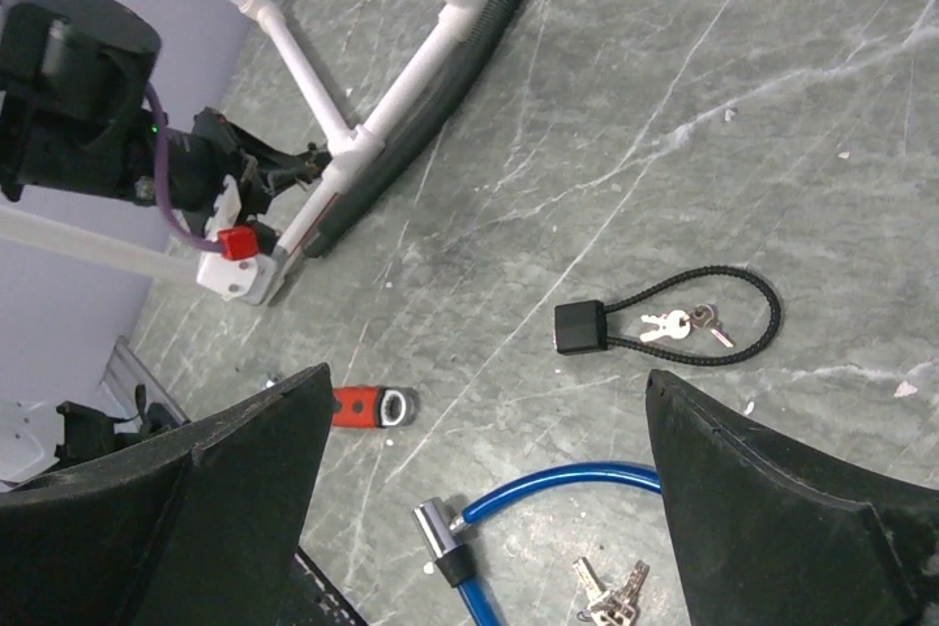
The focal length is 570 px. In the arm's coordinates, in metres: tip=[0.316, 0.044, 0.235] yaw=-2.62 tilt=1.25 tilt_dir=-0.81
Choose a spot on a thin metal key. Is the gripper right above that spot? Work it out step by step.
Thin metal key: pixel (703, 316)
Where the gripper would land: (728, 436)
Gap right in the picture ≈ -0.006 m
Gap up in the picture ≈ 0.072 m
Picture right, in the arm's axes = (cos(yaw), sin(yaw)) = (cos(-2.62), sin(-2.62)) = (-0.867, -0.498)
Picture up, in the arm's axes = (-sin(yaw), cos(yaw)) = (0.498, -0.867)
Move = gap right × picture right + gap up × picture up = -0.006 × (-0.867, -0.498) + 0.072 × (0.498, -0.867) = (0.041, -0.059) m
Goal = tip + move = (0.316, 0.044) + (0.041, -0.059) = (0.357, -0.015) m
Distance to move = √(0.041² + (-0.059)²) = 0.072 m
Lined up (within 0.02 m)? 0.072 ≥ 0.02, so no
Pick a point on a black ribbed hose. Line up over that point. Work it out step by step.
Black ribbed hose: pixel (472, 52)
Where the gripper would land: (728, 436)
Gap right in the picture ≈ -0.176 m
Gap up in the picture ≈ 0.340 m
Picture right, in the arm's axes = (cos(yaw), sin(yaw)) = (cos(-2.62), sin(-2.62)) = (-0.867, -0.498)
Picture up, in the arm's axes = (-sin(yaw), cos(yaw)) = (0.498, -0.867)
Move = gap right × picture right + gap up × picture up = -0.176 × (-0.867, -0.498) + 0.340 × (0.498, -0.867) = (0.322, -0.207) m
Goal = tip + move = (0.316, 0.044) + (0.322, -0.207) = (0.638, -0.163) m
Distance to move = √(0.322² + (-0.207)²) = 0.383 m
Lined up before moving (within 0.02 m)? 0.383 ≥ 0.02, so no
